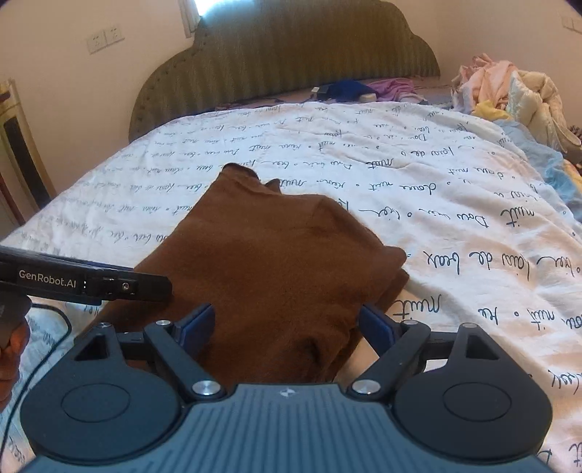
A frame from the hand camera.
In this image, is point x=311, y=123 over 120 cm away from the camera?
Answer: no
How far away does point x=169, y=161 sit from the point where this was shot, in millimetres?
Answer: 524 mm
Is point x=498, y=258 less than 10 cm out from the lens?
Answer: no
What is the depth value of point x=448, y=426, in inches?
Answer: 1.5 in
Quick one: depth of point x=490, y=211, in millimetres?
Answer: 239 mm
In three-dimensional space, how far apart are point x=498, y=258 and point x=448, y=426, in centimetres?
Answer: 22.9 cm
